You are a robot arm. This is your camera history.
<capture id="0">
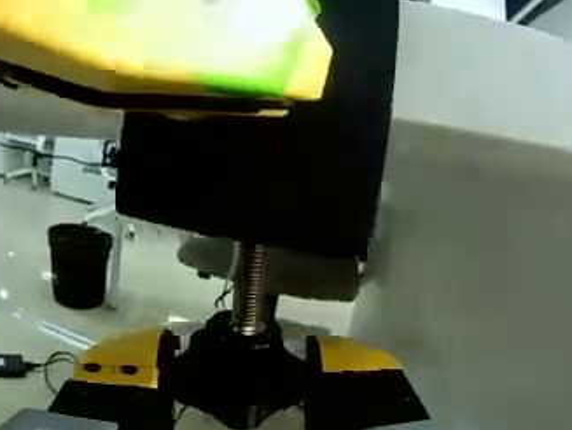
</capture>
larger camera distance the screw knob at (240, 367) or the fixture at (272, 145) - the screw knob
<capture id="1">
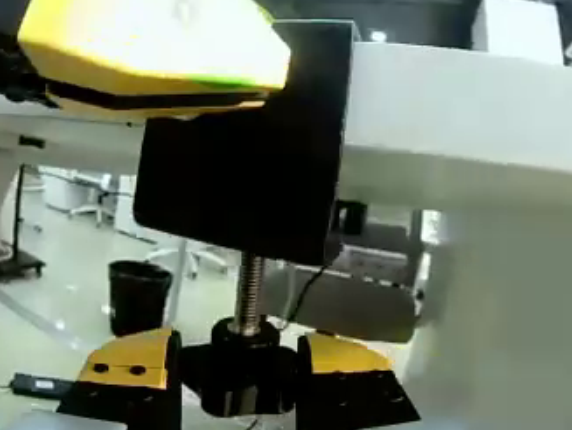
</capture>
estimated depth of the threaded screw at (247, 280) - 9.8cm
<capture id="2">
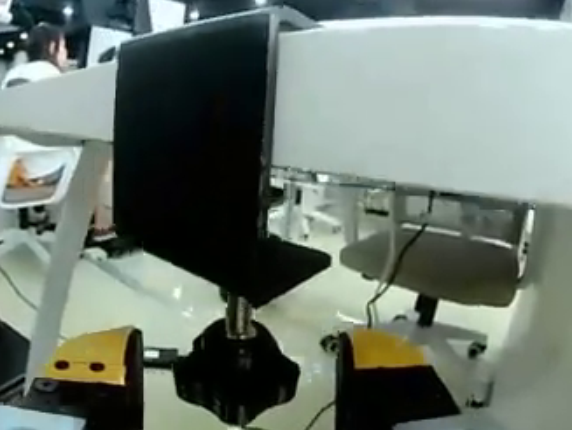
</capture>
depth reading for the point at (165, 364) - 103.6cm
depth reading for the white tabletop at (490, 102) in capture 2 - 4.3cm
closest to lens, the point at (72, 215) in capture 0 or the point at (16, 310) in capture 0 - the point at (16, 310) in capture 0
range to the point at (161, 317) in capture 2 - 133.4cm
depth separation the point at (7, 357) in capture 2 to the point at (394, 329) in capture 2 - 44.8cm
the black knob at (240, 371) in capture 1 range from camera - 9.4cm
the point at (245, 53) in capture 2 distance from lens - 5.9cm
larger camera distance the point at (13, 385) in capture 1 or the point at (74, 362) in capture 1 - the point at (74, 362) in capture 1
